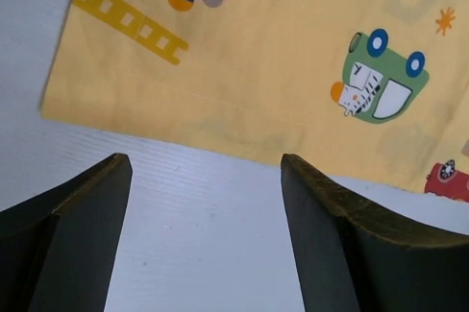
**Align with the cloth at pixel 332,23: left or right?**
right

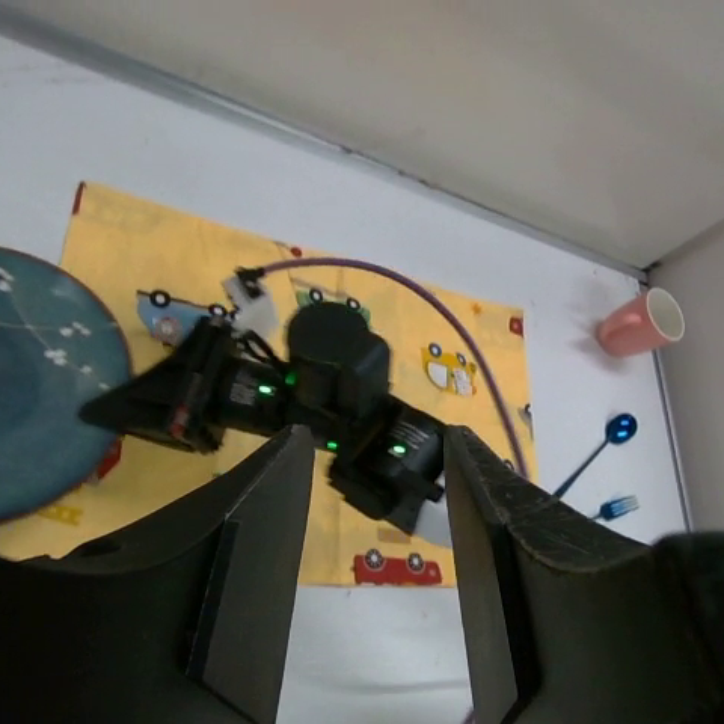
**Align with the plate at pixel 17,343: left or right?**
left

